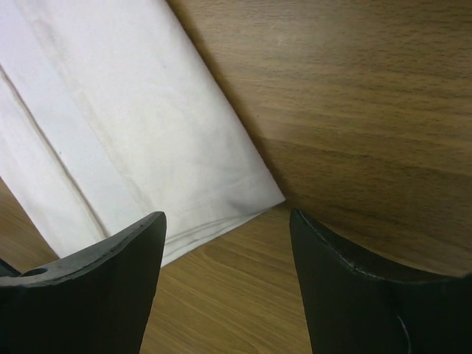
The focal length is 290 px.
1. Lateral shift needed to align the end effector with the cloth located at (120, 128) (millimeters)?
76 to the left
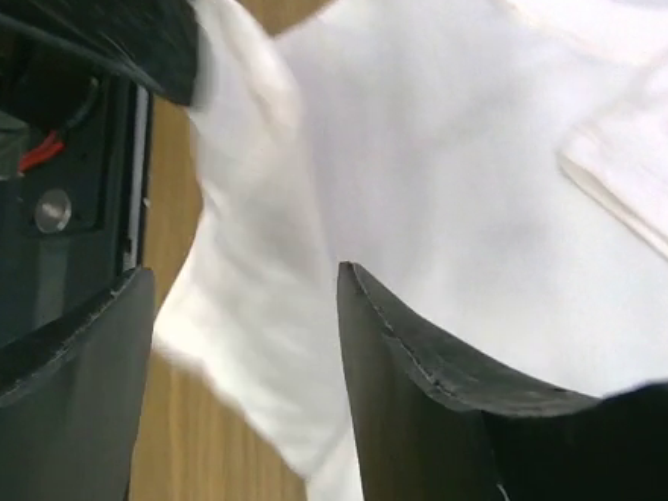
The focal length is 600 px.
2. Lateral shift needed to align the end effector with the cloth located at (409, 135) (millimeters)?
77 to the right
